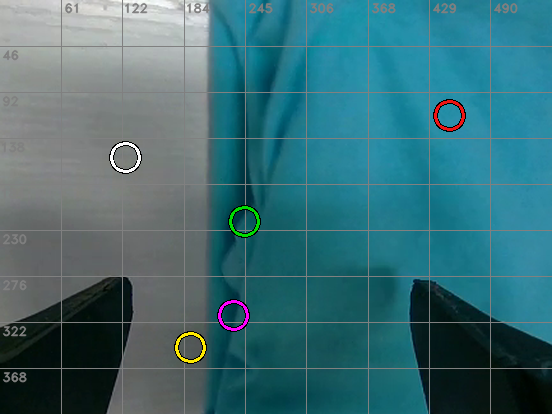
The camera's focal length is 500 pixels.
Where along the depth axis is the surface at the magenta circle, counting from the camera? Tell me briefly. 7.3 inches from the camera.
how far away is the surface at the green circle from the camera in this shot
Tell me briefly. Close to 6.8 inches.
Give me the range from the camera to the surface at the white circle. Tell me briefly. About 6.5 inches.
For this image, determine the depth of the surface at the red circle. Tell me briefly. 6.8 inches or so.
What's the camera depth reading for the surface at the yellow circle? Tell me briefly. About 7.5 inches from the camera.
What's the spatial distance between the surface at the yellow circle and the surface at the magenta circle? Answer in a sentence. My estimate is 0.9 inches.
